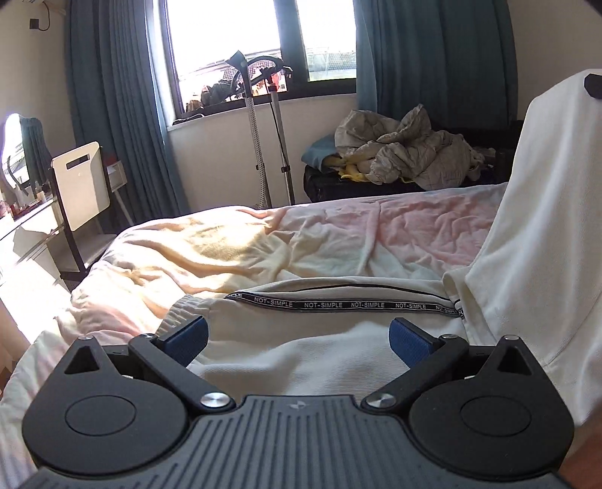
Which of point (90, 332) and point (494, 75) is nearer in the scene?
point (90, 332)

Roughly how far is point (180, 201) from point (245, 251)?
1466mm

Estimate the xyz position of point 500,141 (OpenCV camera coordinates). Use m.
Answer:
(1.428, -0.773, 1.493)

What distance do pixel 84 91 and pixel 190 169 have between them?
39.51 inches

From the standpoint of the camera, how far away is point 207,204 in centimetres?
178.0

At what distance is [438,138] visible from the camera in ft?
3.668

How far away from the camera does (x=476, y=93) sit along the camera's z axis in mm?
1376

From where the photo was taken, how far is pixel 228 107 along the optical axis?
1.577 metres

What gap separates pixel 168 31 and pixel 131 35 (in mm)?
303

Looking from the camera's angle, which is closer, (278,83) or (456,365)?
(456,365)

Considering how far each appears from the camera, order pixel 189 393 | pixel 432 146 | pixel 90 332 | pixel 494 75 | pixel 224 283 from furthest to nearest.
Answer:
pixel 494 75 → pixel 432 146 → pixel 224 283 → pixel 90 332 → pixel 189 393

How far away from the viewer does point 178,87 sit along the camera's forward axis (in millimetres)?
1564

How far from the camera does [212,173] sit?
167.9 cm

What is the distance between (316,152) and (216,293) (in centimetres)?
119.1

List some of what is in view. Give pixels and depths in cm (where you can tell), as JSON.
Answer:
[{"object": "cream-white garment", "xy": [301, 350]}, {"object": "black tape", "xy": [339, 304]}, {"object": "bed", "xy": [211, 256], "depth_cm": 44.5}, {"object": "grey quilted jacket", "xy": [406, 154], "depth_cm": 113.4}]

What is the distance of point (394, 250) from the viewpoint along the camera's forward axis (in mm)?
436

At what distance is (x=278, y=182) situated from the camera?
1.581 m

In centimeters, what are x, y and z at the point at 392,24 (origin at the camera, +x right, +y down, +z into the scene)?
(54.8, -131.6, 117.4)
